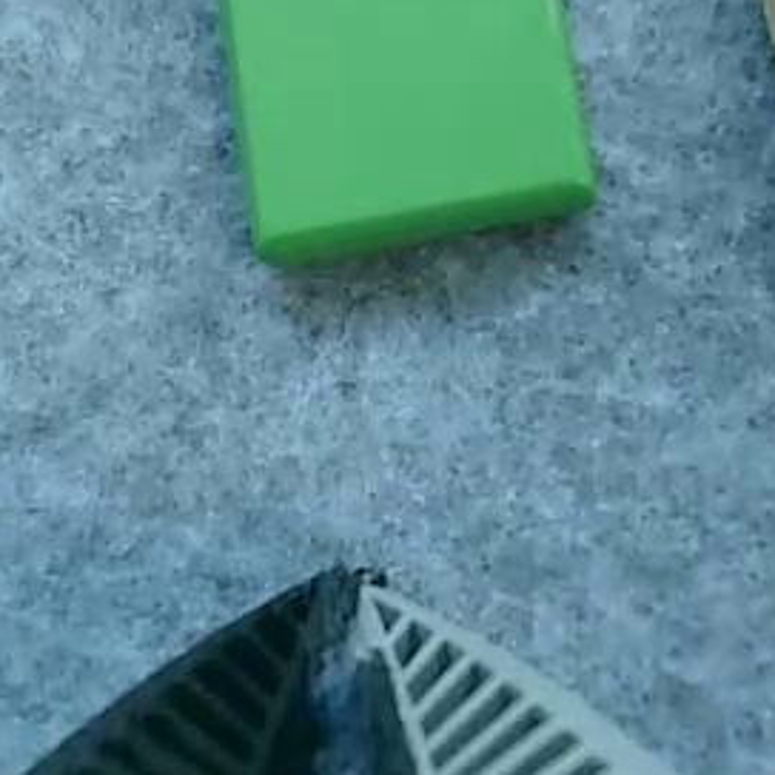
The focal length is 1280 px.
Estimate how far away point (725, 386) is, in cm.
13.1
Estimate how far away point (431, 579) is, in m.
0.13
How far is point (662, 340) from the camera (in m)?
0.13
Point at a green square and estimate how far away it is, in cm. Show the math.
Location: (408, 109)
Edge pixels: (237, 98), (568, 37)
Span in pixels = sqrt((568 - 237)^2 + (98 - 37)^2) = 337 px
True span: about 3.4 cm
Depth = focal length * true span / span in pixels = 1280 * 3.4 / 337 = 12.9 cm
